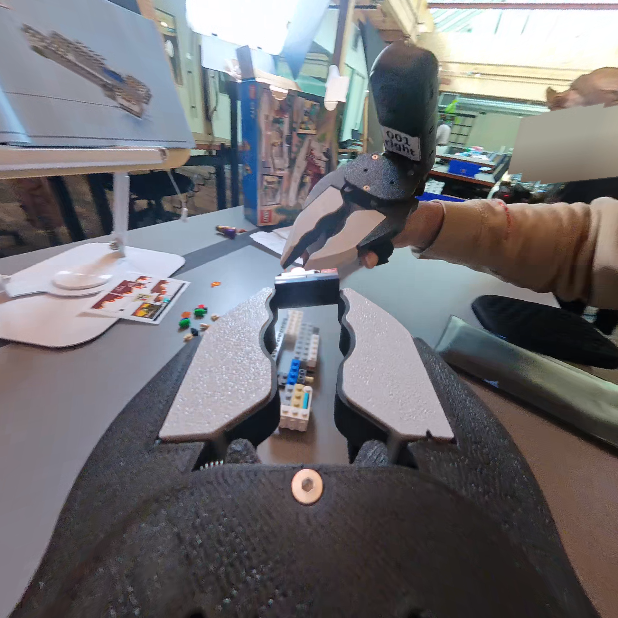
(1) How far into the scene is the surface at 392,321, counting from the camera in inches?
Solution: 4.0 inches.
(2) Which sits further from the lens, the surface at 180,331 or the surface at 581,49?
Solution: The surface at 581,49.
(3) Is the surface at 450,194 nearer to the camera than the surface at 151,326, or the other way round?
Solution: The surface at 151,326.
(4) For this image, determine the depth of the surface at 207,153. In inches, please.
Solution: 81.5 inches.
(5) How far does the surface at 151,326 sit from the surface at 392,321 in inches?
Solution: 11.4 inches.
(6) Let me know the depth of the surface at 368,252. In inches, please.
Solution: 9.2 inches.
